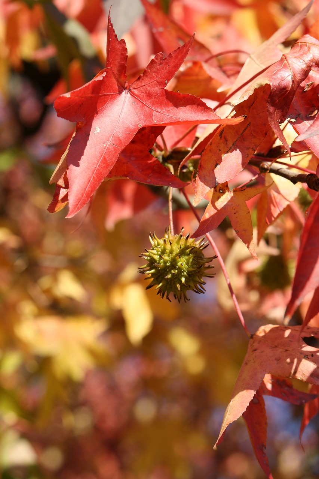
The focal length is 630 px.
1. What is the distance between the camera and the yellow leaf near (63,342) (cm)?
About 63.2 cm
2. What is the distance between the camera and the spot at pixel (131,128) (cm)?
About 27.5 cm
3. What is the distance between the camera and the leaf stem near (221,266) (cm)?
About 31.5 cm
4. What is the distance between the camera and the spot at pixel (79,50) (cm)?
About 46.1 cm
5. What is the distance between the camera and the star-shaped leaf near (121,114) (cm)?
About 27.8 cm
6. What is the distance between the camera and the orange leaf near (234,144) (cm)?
About 27.4 cm
